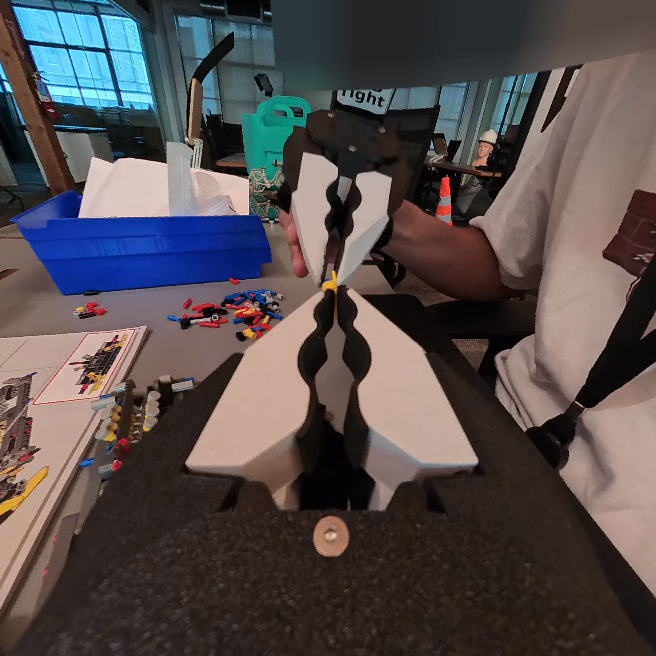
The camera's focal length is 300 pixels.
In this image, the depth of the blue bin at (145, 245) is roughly 409 mm.
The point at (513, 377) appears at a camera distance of 319 mm.
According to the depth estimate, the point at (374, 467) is 71 mm from the camera.
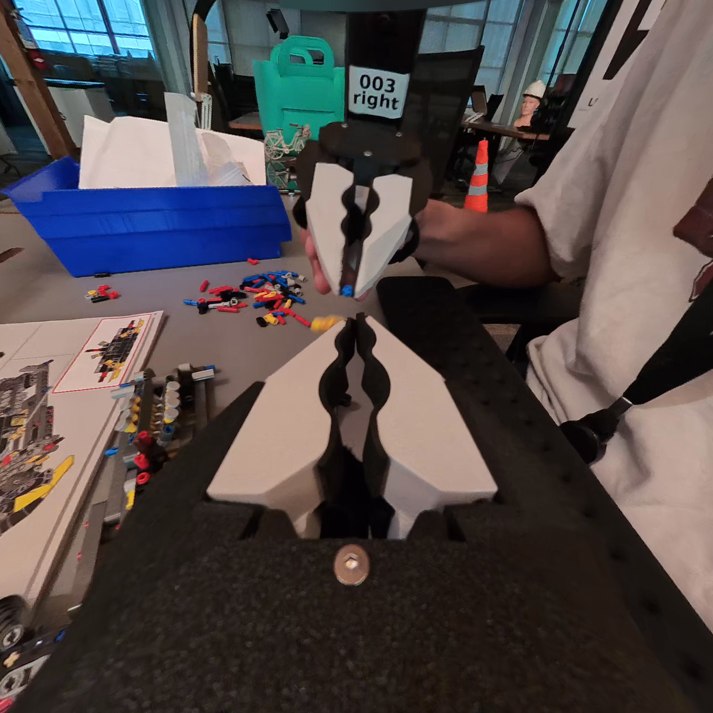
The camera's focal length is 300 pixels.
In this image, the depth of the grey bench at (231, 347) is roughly 300 mm.
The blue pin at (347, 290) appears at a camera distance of 151 mm.
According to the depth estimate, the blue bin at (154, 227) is 373 mm from the camera.
